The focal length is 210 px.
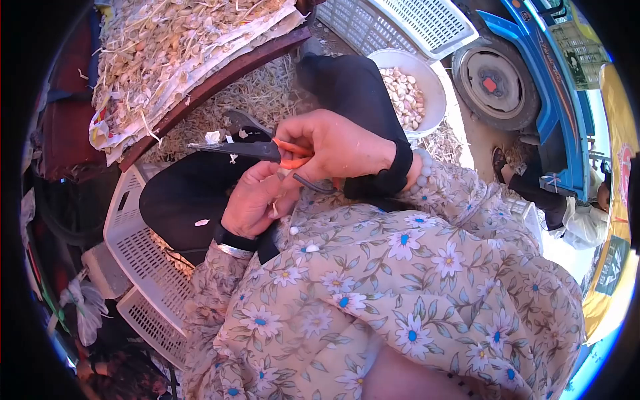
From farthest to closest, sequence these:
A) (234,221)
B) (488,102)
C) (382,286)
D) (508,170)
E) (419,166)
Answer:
1. (508,170)
2. (488,102)
3. (234,221)
4. (419,166)
5. (382,286)

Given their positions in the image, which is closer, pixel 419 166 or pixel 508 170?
pixel 419 166

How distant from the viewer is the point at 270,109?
60.8 centimetres

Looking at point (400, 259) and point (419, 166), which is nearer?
point (400, 259)

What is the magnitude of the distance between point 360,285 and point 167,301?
0.706 meters

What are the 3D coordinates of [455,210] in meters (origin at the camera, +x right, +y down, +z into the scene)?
(0.141, 0.007, 0.205)

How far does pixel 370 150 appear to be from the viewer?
7.58 inches

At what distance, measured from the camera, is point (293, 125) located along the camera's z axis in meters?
0.193

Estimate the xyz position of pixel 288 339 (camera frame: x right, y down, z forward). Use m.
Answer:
(-0.030, 0.093, 0.116)

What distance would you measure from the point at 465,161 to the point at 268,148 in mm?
942

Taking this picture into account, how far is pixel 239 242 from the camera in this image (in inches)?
9.54

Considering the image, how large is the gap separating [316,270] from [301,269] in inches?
0.47

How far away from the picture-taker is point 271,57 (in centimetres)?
43.4

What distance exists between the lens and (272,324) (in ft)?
0.427

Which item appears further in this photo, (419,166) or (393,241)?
(419,166)

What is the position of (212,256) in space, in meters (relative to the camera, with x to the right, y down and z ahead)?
(-0.157, 0.069, 0.230)

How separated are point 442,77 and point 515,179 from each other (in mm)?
669

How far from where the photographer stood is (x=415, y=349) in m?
0.090

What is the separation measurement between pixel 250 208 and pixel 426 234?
0.189m

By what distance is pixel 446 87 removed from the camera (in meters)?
0.747

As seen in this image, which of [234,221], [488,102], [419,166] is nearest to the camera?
[419,166]

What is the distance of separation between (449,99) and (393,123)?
690 millimetres

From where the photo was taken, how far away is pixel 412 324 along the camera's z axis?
0.348 ft
